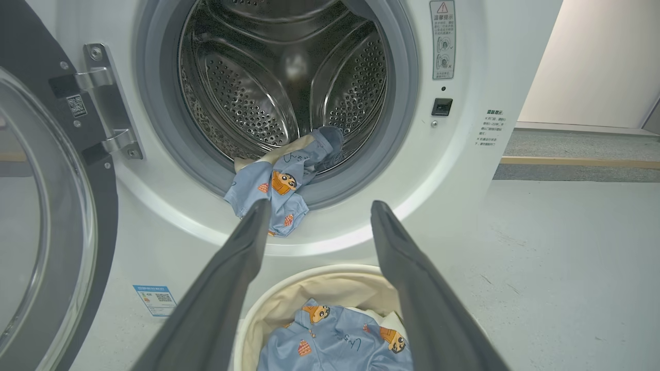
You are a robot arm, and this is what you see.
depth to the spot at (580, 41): 113.1 centimeters
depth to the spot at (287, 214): 38.3 centimeters
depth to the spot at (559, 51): 115.9 centimeters
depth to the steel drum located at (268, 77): 61.4 centimeters
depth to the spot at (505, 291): 64.5 centimeters
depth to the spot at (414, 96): 30.7 centimeters
